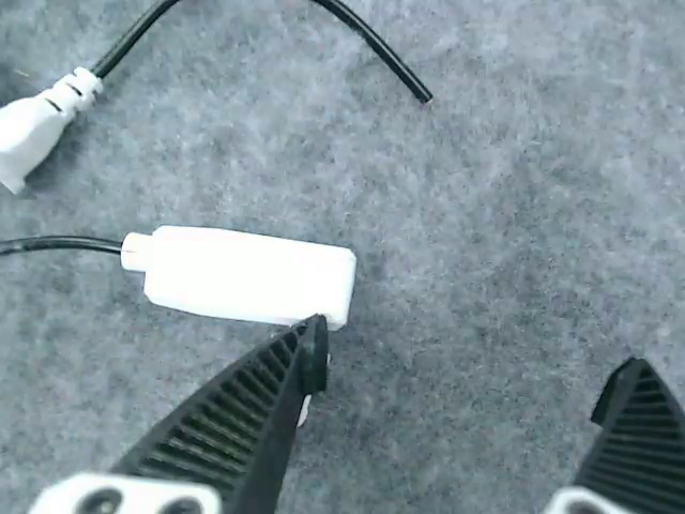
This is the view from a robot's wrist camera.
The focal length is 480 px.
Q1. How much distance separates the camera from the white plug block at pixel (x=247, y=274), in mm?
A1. 131 millimeters

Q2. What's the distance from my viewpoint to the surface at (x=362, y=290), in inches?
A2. 5.8 inches

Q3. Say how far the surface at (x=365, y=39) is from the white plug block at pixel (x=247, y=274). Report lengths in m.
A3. 0.086 meters

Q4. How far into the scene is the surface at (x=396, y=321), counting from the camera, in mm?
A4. 148 millimeters

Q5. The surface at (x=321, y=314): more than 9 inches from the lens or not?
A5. no

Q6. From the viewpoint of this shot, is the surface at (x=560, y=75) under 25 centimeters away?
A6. yes

